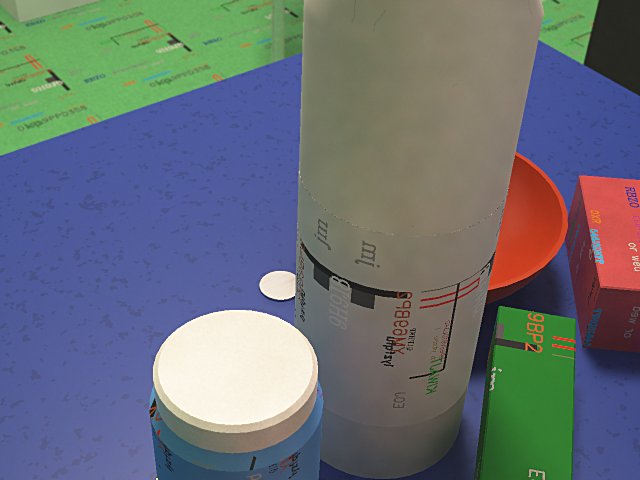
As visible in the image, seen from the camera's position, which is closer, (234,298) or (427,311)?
(427,311)

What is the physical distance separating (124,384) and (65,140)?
0.773 feet

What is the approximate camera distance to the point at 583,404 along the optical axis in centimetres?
51.7

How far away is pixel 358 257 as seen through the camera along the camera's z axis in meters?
0.388

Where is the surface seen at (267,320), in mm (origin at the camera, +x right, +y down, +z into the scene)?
(-20, 31, 370)

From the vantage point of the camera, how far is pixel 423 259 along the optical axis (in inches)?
15.09

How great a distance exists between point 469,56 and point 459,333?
141 millimetres

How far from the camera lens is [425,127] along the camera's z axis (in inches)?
13.50

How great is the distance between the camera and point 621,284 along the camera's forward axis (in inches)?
20.44

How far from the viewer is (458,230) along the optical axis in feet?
1.243

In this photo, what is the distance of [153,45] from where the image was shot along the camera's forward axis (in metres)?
2.652

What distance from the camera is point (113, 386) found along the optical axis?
51.4cm

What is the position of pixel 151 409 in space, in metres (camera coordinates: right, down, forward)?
(-0.062, 0.063, 0.360)

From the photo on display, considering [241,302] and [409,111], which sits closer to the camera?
[409,111]

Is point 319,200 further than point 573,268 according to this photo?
No

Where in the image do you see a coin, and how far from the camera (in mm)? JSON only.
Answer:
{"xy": [278, 286], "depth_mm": 575}

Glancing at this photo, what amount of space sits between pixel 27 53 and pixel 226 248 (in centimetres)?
217.7

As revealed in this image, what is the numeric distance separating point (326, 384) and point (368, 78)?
16.5 centimetres
